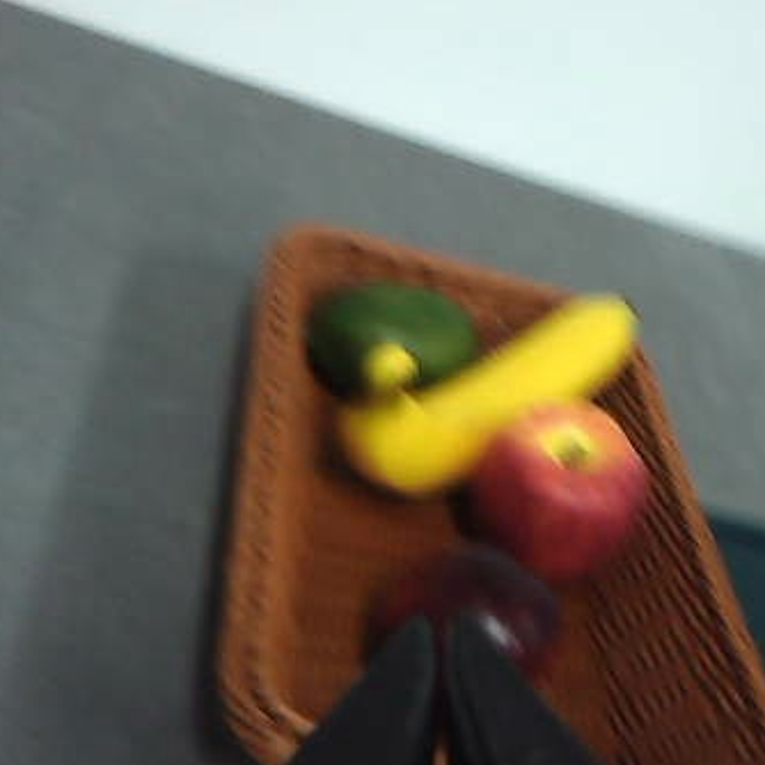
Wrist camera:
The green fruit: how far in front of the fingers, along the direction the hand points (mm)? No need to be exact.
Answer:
339
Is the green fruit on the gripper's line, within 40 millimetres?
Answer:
no
